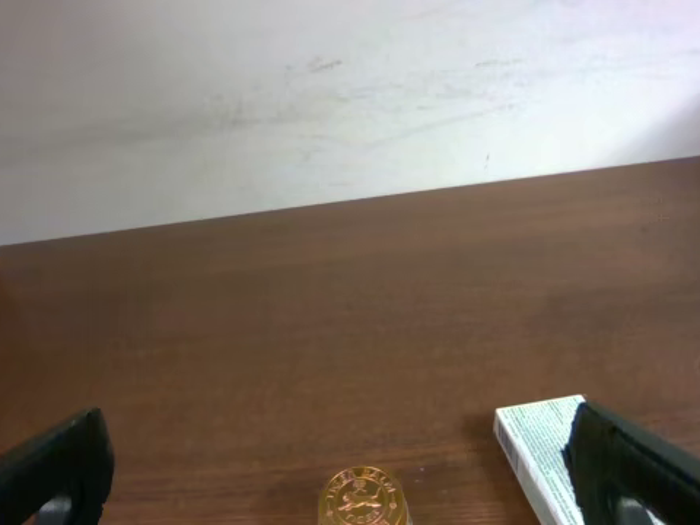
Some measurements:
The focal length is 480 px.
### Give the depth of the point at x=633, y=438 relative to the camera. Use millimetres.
77 mm.

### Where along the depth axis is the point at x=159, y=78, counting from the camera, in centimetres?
54.8 cm.

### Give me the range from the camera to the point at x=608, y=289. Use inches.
15.3 in.

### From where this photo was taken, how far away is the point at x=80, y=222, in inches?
25.4 in.

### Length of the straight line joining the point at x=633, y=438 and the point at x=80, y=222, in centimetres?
70.9 cm.

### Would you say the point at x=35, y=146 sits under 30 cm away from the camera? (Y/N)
N.

